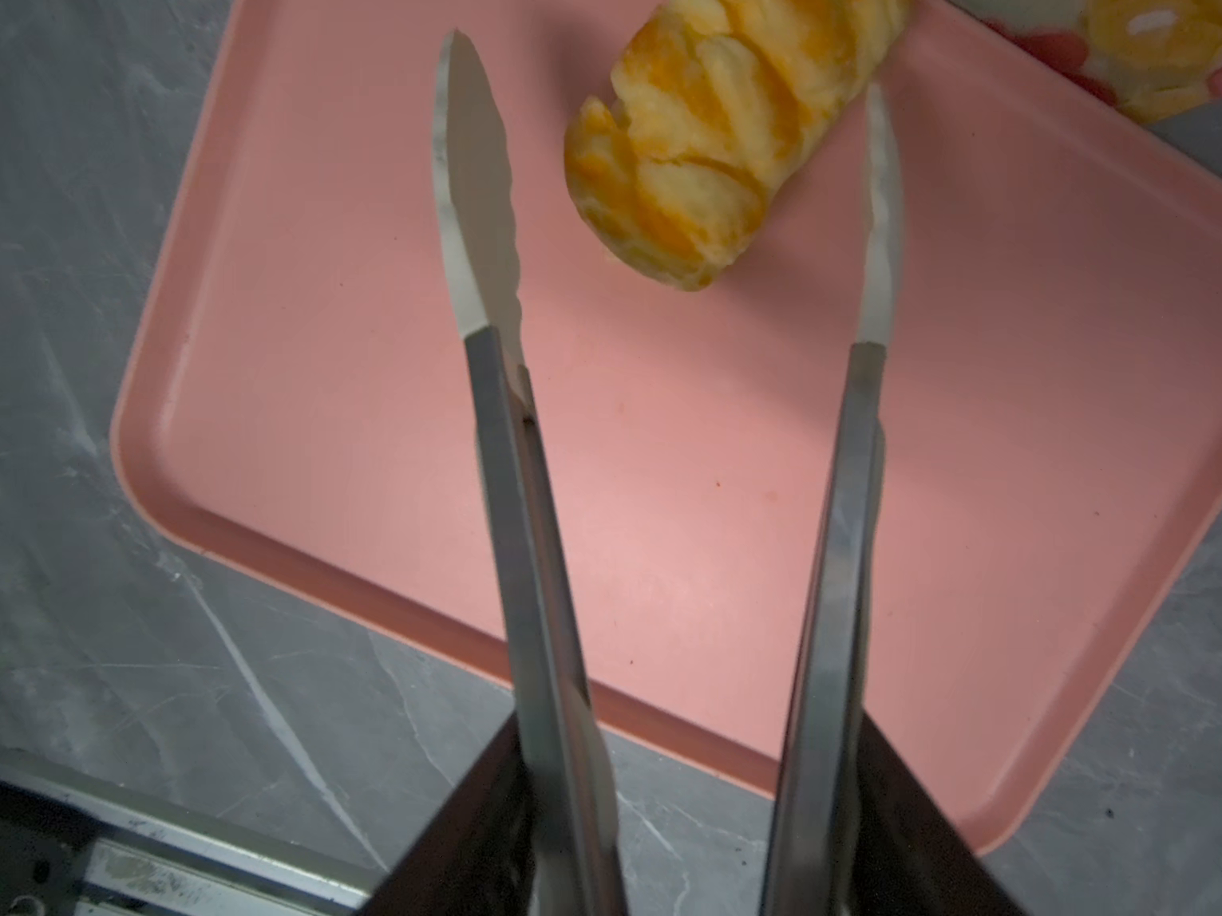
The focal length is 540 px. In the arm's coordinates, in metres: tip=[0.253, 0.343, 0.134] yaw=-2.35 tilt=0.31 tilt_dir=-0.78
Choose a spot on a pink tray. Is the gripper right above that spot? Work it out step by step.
Pink tray: at (630, 498)
Spot straight below the gripper: (679, 508)
Error right in the picture ≈ -0.019 m
Error up in the picture ≈ 0.004 m
Picture right, in the arm's axes = (cos(yaw), sin(yaw)) = (cos(-2.35), sin(-2.35)) = (-0.703, -0.711)
Picture up, in the arm's axes = (-sin(yaw), cos(yaw)) = (0.711, -0.703)
Move = error right · picture right + error up · picture up = -0.019 · (-0.703, -0.711) + 0.004 · (0.711, -0.703) = (0.016, 0.011) m
Target = tip + move = (0.253, 0.343) + (0.016, 0.011) = (0.269, 0.354) m
Length of the move = √(0.016² + 0.011²) = 0.019 m
Lined up (within 0.02 m)? 0.019 < 0.02, so yes
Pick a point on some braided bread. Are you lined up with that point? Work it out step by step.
Braided bread: at (737, 116)
Spot straight below the gripper: (679, 508)
Error right in the picture ≈ 0.016 m
Error up in the picture ≈ 0.119 m
Picture right, in the arm's axes = (cos(yaw), sin(yaw)) = (cos(-2.35), sin(-2.35)) = (-0.703, -0.711)
Picture up, in the arm's axes = (-sin(yaw), cos(yaw)) = (0.711, -0.703)
Move = error right · picture right + error up · picture up = 0.016 · (-0.703, -0.711) + 0.119 · (0.711, -0.703) = (0.073, -0.095) m
Target = tip + move = (0.253, 0.343) + (0.073, -0.095) = (0.326, 0.248) m
Length of the move = √(0.073² + (-0.095)²) = 0.120 m
Lined up (within 0.02 m)? 0.120 ≥ 0.02, so no
